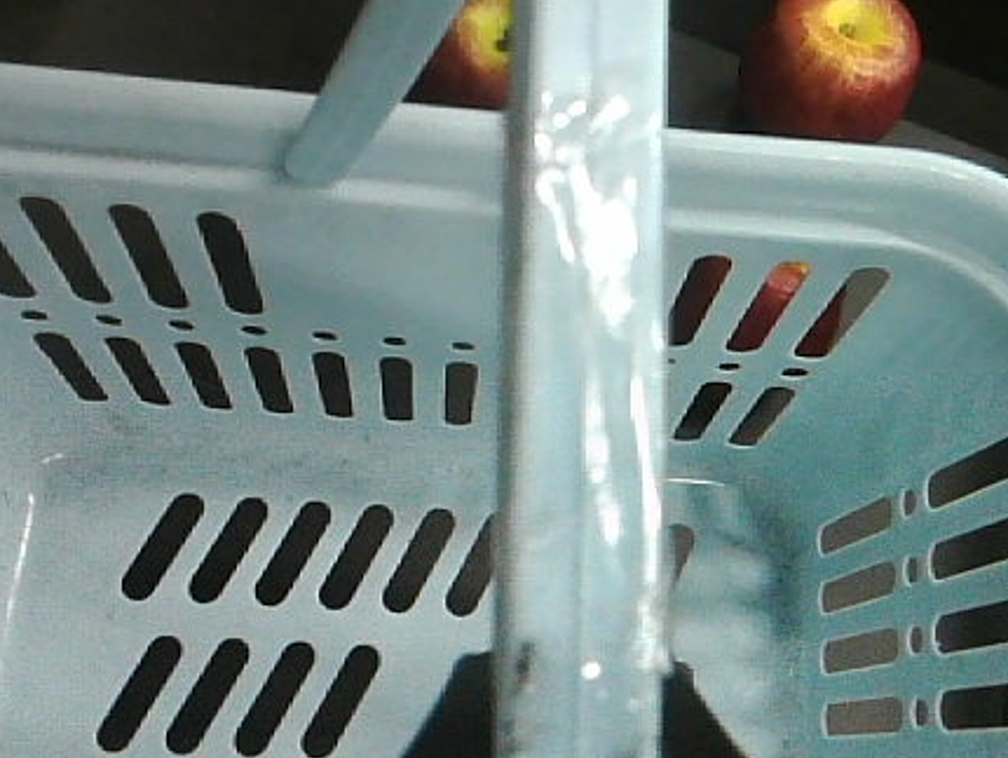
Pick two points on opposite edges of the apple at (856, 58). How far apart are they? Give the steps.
Actual span ≈ 7.5 cm
Edges: (749, 46), (919, 65)
Span in pixels = √((919 − 749)² + (65 − 46)²) = 171 px
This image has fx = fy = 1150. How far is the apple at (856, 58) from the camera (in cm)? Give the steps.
Depth = focal length × actual span ÷ span in pixels = 1150 × 7.5 ÷ 171 = 50.4 cm
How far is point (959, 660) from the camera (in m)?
0.253
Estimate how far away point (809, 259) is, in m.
0.236
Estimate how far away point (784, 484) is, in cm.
33.5
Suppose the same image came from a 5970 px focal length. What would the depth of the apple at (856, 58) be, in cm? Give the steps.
Depth = focal length × actual span ÷ span in pixels = 5970 × 7.5 ÷ 171 = 261.8 cm
